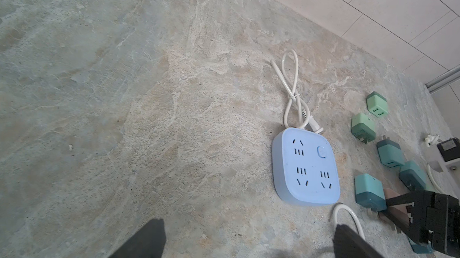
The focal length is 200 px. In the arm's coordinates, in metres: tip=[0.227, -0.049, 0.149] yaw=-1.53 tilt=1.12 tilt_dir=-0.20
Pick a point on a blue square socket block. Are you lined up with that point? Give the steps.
Blue square socket block: at (369, 196)
Spot straight below the gripper: (181, 247)
Gap right in the picture ≈ 0.276 m
Gap up in the picture ≈ 0.066 m
Picture right, in the arm's axes = (cos(yaw), sin(yaw)) = (cos(-1.53), sin(-1.53)) = (0.041, -0.999)
Picture up, in the arm's axes = (-sin(yaw), cos(yaw)) = (0.999, 0.041)
Move = gap right * picture right + gap up * picture up = 0.276 * (0.041, -0.999) + 0.066 * (0.999, 0.041) = (0.077, -0.273) m
Goal = tip + move = (0.227, -0.049) + (0.077, -0.273) = (0.304, -0.322) m
Length of the move = sqrt(0.077^2 + (-0.273)^2) = 0.284 m
Lined up (within 0.02 m)? 0.284 >= 0.02, so no
